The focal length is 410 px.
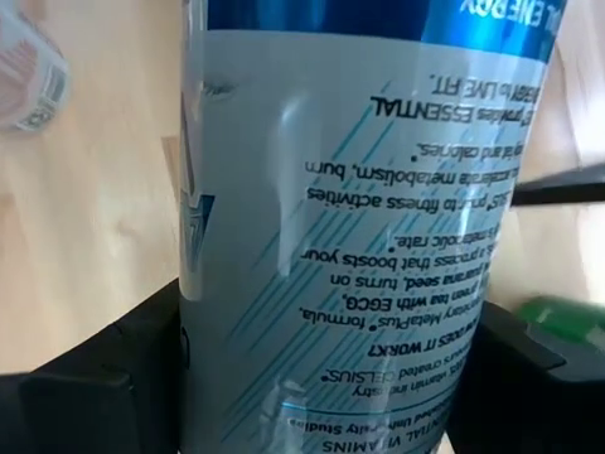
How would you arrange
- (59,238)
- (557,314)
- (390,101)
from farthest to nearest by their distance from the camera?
(557,314) > (59,238) > (390,101)

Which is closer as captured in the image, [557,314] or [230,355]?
[230,355]

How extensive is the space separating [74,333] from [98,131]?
0.388ft

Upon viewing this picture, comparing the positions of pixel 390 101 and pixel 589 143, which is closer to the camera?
pixel 390 101

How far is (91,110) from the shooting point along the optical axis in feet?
0.748

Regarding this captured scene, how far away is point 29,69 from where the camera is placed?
0.172 m

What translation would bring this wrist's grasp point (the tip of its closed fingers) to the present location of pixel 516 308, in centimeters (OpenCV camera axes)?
(14.1, 3.8, 17.7)

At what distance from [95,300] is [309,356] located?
0.214m

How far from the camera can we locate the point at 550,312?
0.264 meters

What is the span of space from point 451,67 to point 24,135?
24.4 cm

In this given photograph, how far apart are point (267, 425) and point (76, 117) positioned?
0.746ft

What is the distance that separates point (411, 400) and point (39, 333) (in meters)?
0.236

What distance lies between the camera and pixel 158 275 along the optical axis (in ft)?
0.784

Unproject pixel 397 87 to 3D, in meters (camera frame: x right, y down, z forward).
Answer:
(0.011, -0.017, 0.049)

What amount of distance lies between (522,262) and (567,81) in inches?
5.17

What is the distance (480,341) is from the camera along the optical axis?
0.235 feet

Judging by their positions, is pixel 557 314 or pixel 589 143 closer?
pixel 557 314

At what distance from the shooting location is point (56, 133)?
224 millimetres

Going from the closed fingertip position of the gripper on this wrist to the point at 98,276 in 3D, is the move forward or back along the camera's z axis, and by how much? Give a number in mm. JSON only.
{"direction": "forward", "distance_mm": 122}

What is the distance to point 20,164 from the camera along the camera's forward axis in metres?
0.221

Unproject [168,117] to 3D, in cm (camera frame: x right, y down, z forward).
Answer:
(-8.0, -6.5, 23.8)

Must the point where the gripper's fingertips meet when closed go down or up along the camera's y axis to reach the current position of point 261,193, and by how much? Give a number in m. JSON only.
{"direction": "up", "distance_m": 0.022}

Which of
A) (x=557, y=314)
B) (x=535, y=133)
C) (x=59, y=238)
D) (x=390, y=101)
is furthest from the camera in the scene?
(x=535, y=133)

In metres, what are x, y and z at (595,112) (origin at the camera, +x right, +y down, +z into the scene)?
(0.207, -0.081, 0.300)

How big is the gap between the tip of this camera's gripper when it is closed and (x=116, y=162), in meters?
0.175

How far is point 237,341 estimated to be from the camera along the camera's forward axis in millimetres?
59

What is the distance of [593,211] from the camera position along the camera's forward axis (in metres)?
0.301
